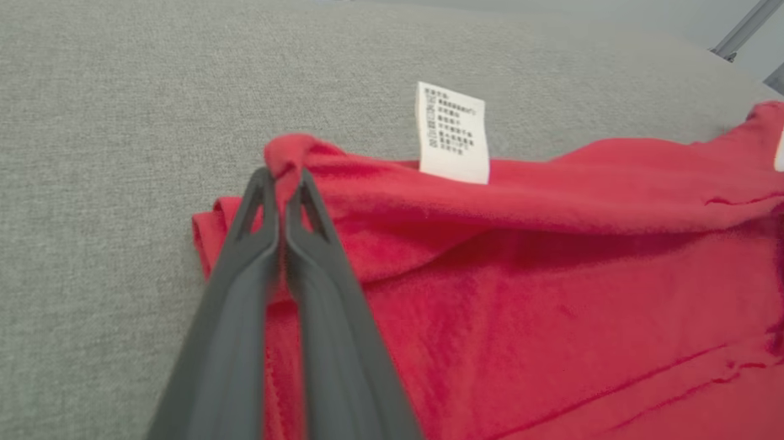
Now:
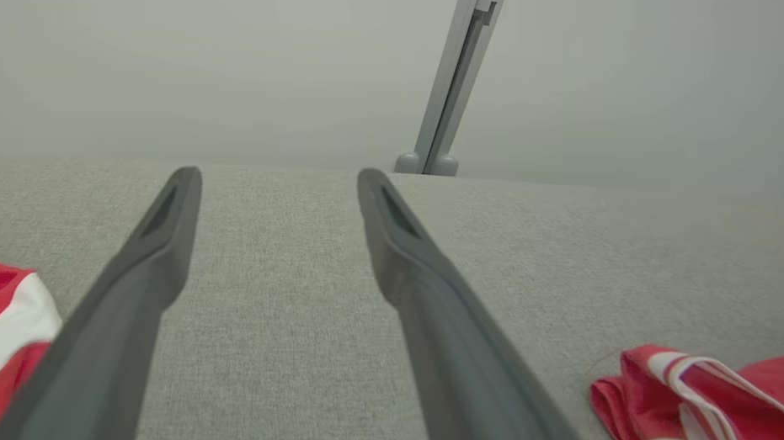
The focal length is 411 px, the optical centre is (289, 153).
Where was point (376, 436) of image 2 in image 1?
hidden
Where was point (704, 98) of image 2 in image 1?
out of view
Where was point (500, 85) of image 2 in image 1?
out of view
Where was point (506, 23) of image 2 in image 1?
out of view
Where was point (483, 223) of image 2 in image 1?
[386, 36]
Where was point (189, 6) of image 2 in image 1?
out of view
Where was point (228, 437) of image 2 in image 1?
[50, 294]
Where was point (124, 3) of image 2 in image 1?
out of view
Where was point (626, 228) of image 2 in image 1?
[527, 42]
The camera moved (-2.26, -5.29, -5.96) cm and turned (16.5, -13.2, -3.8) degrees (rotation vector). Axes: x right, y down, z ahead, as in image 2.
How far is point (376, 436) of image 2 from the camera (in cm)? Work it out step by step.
Match in image 1: hidden, so can't triangulate
Depth by eye ≈ 19.1 cm
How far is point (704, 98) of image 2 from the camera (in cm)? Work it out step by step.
Match in image 1: out of view, so can't triangulate
Depth by eye ≈ 67.0 cm
